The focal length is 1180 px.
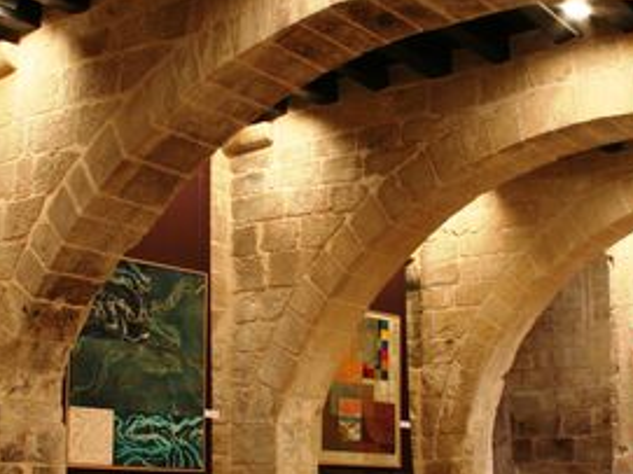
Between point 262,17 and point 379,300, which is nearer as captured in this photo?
point 262,17

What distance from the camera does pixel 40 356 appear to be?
265 inches

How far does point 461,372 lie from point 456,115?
258 centimetres

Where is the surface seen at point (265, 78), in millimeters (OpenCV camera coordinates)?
(-251, -787, 5913)

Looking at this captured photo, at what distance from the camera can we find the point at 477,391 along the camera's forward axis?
9.28m

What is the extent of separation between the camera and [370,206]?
778cm

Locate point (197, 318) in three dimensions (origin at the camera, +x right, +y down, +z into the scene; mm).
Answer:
(-815, 564, 8133)

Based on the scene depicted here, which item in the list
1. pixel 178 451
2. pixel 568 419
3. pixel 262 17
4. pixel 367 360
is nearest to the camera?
pixel 262 17

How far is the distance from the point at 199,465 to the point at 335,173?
7.13 feet

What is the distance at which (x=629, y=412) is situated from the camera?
10772 mm

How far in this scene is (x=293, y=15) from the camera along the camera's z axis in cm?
553

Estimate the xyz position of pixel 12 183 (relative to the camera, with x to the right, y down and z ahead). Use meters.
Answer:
(-1.75, -0.31, 6.94)

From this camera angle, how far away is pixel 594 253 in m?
9.10

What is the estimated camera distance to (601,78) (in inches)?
275

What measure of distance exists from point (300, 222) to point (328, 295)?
0.63 m

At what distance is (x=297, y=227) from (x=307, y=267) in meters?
0.32

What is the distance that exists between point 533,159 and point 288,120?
1.87m

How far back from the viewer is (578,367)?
40.8 feet

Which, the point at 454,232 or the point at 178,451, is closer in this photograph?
the point at 178,451

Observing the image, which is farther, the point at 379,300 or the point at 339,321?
the point at 379,300

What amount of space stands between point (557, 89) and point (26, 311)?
338 centimetres

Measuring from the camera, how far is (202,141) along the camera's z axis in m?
6.27

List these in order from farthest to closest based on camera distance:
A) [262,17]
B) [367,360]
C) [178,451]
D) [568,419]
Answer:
[568,419] → [367,360] → [178,451] → [262,17]
